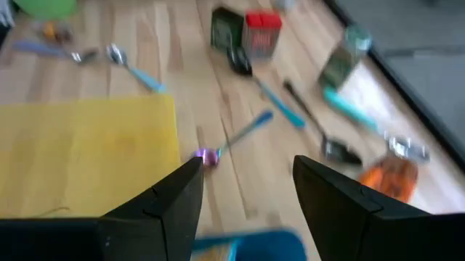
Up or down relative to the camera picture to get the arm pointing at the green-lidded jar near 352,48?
It has to go up to point at the green-lidded jar near 352,48.
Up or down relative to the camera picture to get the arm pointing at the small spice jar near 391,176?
It has to go down to point at the small spice jar near 391,176.
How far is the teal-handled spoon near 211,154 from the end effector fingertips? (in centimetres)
I estimate 23.2 cm.
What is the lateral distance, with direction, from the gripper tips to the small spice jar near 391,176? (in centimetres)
Probably 21.3 cm right.
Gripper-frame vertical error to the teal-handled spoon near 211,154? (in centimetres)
For the arm to point straight at the teal-handled spoon near 211,154, its up/down shift in gripper coordinates is 9.6 cm down.
